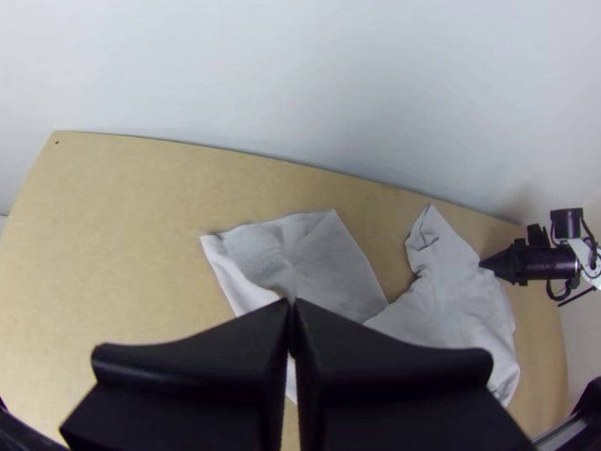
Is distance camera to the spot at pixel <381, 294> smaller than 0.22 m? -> No.
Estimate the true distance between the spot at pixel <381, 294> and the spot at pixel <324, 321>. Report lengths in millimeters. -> 334 mm
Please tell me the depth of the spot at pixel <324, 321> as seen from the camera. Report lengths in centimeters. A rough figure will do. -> Roughly 7 cm from the viewpoint.
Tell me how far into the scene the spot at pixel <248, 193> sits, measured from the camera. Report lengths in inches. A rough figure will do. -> I'd say 15 in.
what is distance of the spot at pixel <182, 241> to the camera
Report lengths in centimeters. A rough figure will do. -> Maybe 32 cm.
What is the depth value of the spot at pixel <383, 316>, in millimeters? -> The camera is 363 mm from the spot at pixel <383, 316>.
